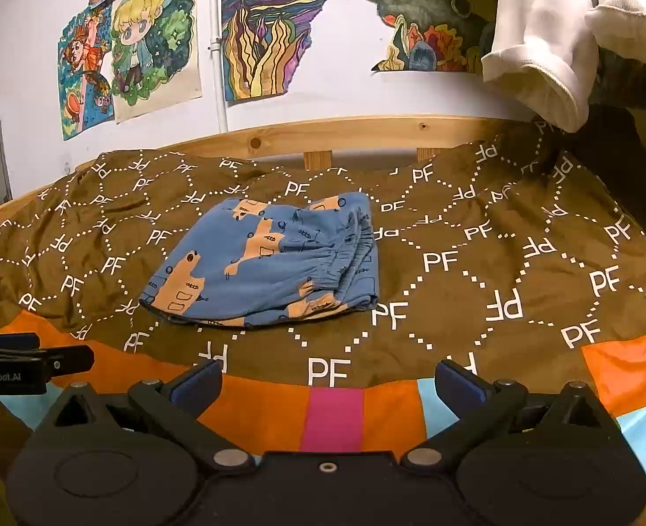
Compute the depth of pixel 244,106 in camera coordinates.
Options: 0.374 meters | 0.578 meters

0.578 meters

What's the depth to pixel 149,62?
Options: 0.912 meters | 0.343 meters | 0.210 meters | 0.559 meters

0.559 meters

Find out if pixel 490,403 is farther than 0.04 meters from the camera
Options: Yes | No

Yes

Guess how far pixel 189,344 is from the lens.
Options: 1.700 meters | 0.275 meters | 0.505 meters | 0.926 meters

0.275 meters

